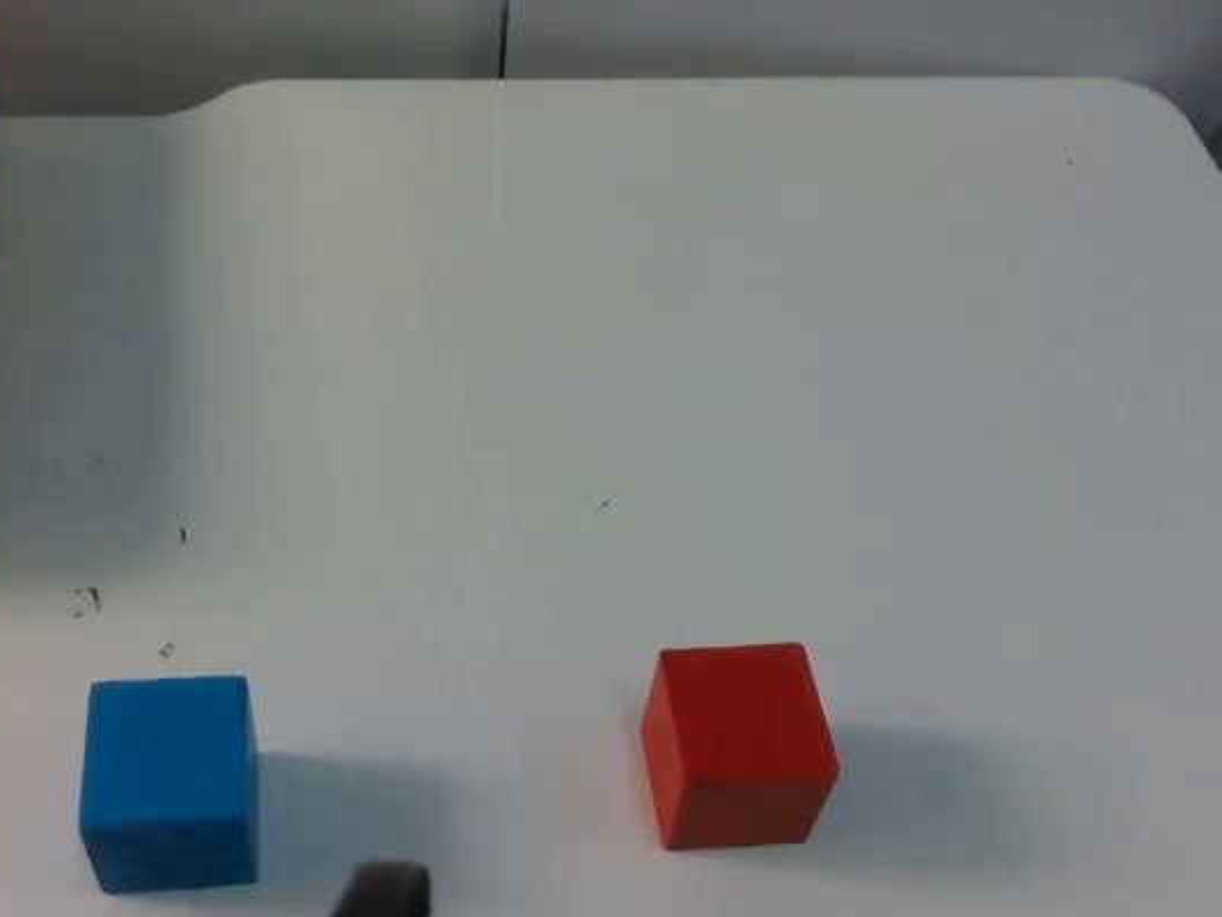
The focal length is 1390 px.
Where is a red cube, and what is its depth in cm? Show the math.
Position in the image: (739, 743)
Opposite edges: (732, 647), (745, 844)
Apparent size = sqrt((745 - 732)**2 + (844 - 647)**2) = 197 px
True size ~ 6.5 cm
Depth = focal length * true size / apparent size = 1390 * 6.5 / 197 = 45.9 cm
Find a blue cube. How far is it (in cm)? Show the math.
Position in the image: (170, 780)
Opposite edges: (168, 679), (168, 890)
Apparent size = 890 - 679 = 211 px
True size ~ 6.7 cm
Depth = focal length * true size / apparent size = 1390 * 6.7 / 211 = 44.1 cm
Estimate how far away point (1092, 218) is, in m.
0.673
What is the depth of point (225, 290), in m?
0.620
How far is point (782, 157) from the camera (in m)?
0.693
